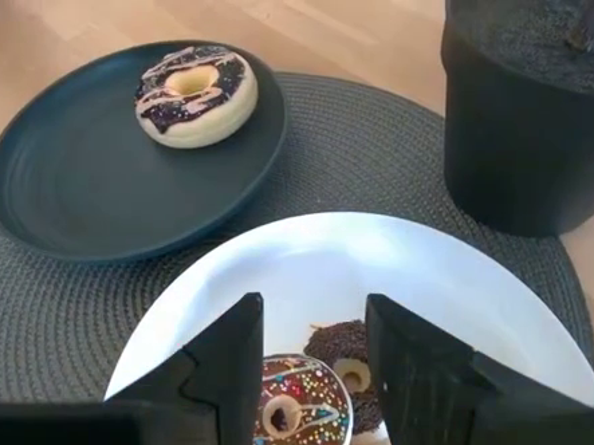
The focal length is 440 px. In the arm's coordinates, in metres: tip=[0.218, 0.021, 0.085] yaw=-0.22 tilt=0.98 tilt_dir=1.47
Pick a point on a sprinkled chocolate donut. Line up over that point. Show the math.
Sprinkled chocolate donut: at (290, 418)
Where the gripper would land: (338, 381)
Gap right in the image ≈ -0.018 m
Gap up in the image ≈ -0.010 m
Image right, in the arm's axes = (cos(yaw), sin(yaw)) = (cos(-0.22), sin(-0.22)) = (0.976, -0.218)
Image up, in the arm's axes = (-sin(yaw), cos(yaw)) = (0.218, 0.976)
Move = gap right · image right + gap up · image up = -0.018 · (0.976, -0.218) + (-0.010) · (0.218, 0.976) = (-0.020, -0.006) m
Target = tip + move = (0.218, 0.021) + (-0.020, -0.006) = (0.198, 0.015) m
Length of the move = √((-0.020)² + (-0.006)²) = 0.021 m
Already lined up (within 0.02 m)? 0.021 ≥ 0.02, so no
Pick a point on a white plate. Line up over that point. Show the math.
White plate: at (443, 288)
Where the gripper would land: (338, 381)
Gap right in the image ≈ 0.051 m
Gap up in the image ≈ 0.055 m
Image right, in the arm's axes = (cos(yaw), sin(yaw)) = (cos(-0.22), sin(-0.22)) = (0.976, -0.218)
Image up, in the arm's axes = (-sin(yaw), cos(yaw)) = (0.218, 0.976)
Move = gap right · image right + gap up · image up = 0.051 · (0.976, -0.218) + 0.055 · (0.218, 0.976) = (0.062, 0.043) m
Target = tip + move = (0.218, 0.021) + (0.062, 0.043) = (0.280, 0.064) m
Length of the move = √(0.062² + 0.043²) = 0.075 m
Already lined up (within 0.02 m)? 0.075 ≥ 0.02, so no
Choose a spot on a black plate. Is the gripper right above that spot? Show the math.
Black plate: at (67, 173)
Where the gripper would land: (338, 381)
Gap right in the image ≈ -0.175 m
Gap up in the image ≈ 0.161 m
Image right, in the arm's axes = (cos(yaw), sin(yaw)) = (cos(-0.22), sin(-0.22)) = (0.976, -0.218)
Image up, in the arm's axes = (-sin(yaw), cos(yaw)) = (0.218, 0.976)
Move = gap right · image right + gap up · image up = -0.175 · (0.976, -0.218) + 0.161 · (0.218, 0.976) = (-0.136, 0.195) m
Target = tip + move = (0.218, 0.021) + (-0.136, 0.195) = (0.082, 0.216) m
Length of the move = √((-0.136)² + 0.195²) = 0.238 m
Lined up (within 0.02 m)? 0.238 ≥ 0.02, so no
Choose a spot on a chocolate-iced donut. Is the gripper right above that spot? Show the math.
Chocolate-iced donut: at (196, 94)
Where the gripper would land: (338, 381)
Gap right in the image ≈ -0.077 m
Gap up in the image ≈ 0.190 m
Image right, in the arm's axes = (cos(yaw), sin(yaw)) = (cos(-0.22), sin(-0.22)) = (0.976, -0.218)
Image up, in the arm's axes = (-sin(yaw), cos(yaw)) = (0.218, 0.976)
Move = gap right · image right + gap up · image up = -0.077 · (0.976, -0.218) + 0.190 · (0.218, 0.976) = (-0.034, 0.202) m
Target = tip + move = (0.218, 0.021) + (-0.034, 0.202) = (0.184, 0.223) m
Length of the move = √((-0.034)² + 0.202²) = 0.205 m
Lined up (within 0.02 m)? 0.205 ≥ 0.02, so no
